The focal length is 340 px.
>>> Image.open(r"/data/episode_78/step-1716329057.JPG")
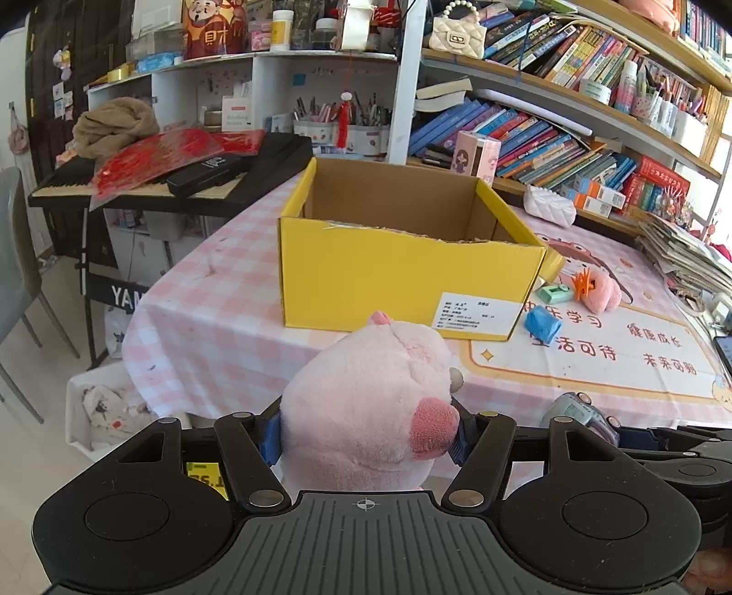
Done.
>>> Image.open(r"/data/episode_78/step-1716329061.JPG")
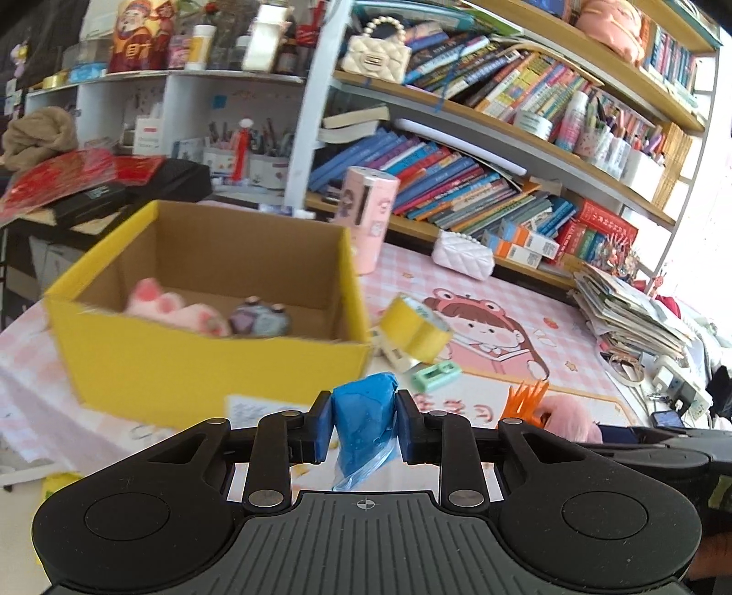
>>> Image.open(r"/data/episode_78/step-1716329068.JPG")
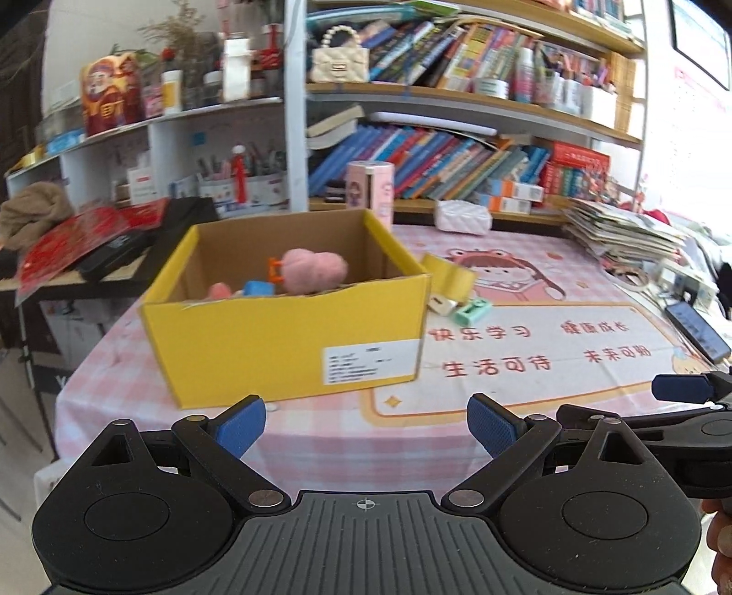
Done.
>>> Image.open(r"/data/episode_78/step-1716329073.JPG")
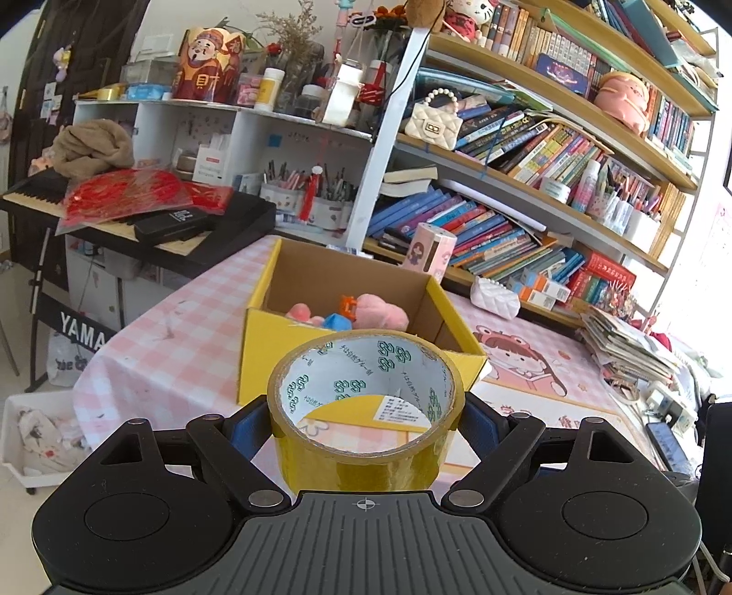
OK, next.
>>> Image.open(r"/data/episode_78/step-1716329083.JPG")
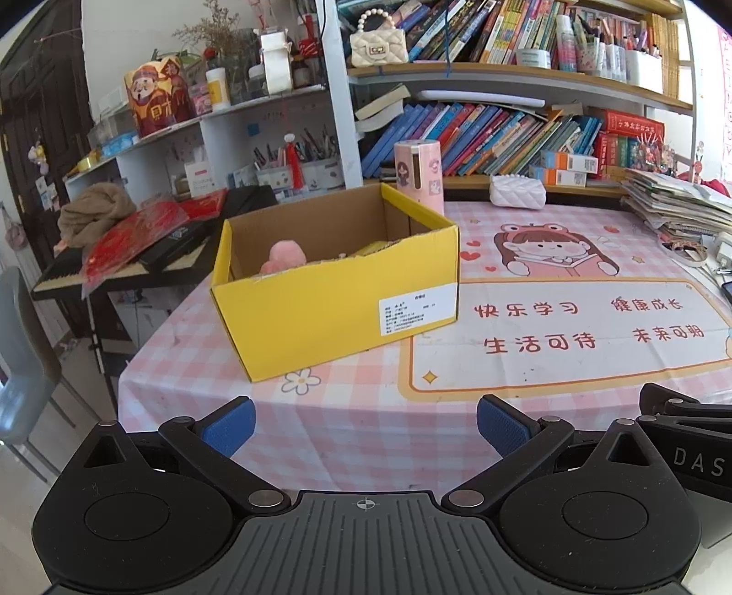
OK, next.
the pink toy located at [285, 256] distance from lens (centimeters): 39.9
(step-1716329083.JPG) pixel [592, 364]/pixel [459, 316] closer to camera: pixel [592, 364]
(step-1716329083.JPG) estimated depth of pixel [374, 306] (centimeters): 32.6
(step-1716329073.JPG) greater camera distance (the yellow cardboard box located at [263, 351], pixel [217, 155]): pixel [217, 155]
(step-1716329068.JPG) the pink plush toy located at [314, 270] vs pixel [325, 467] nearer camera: pixel [325, 467]
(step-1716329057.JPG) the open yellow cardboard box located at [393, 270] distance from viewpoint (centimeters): 28.5
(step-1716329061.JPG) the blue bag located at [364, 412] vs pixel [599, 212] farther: pixel [599, 212]
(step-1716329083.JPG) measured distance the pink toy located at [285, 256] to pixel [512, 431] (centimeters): 34.7
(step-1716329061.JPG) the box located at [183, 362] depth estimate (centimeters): 19.5
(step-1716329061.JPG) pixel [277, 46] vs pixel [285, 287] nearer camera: pixel [285, 287]
